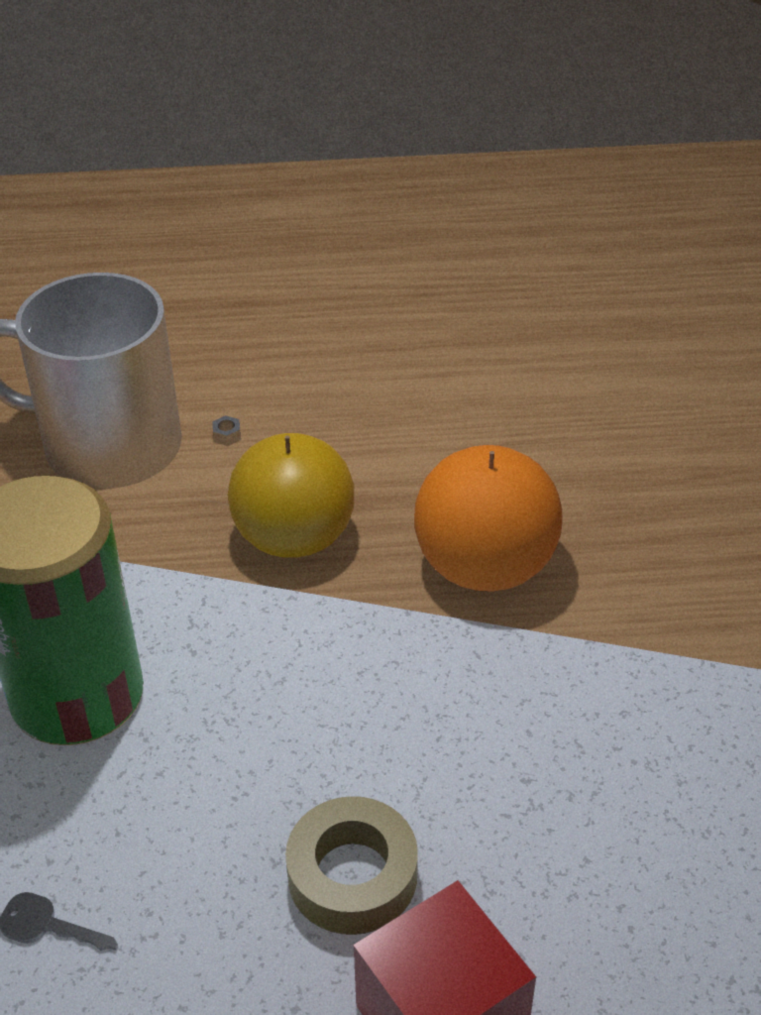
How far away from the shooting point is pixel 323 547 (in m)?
0.742

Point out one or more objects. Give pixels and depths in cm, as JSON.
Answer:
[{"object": "key", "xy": [44, 921], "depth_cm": 59.9}]

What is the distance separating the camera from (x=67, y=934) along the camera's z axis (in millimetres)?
595

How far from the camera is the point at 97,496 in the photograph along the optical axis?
2.032 ft

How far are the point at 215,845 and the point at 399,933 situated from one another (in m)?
0.120

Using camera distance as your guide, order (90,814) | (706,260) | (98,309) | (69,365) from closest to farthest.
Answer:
(90,814) → (69,365) → (98,309) → (706,260)

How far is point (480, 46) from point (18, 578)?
2.903 metres

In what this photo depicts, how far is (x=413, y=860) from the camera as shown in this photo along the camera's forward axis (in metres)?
0.600

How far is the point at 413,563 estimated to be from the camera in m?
0.756

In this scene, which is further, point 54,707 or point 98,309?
point 98,309

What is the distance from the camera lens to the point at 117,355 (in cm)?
74.0

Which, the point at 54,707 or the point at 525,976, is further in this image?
the point at 54,707

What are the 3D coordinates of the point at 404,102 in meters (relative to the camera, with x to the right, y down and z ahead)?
(0.053, -0.888, 3.050)

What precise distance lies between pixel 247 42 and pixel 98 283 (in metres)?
2.657

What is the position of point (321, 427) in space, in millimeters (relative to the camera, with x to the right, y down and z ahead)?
(-35, -48, 837)

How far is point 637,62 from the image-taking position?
317.5 cm

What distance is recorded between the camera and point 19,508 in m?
0.611

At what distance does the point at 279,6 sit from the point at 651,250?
2683mm
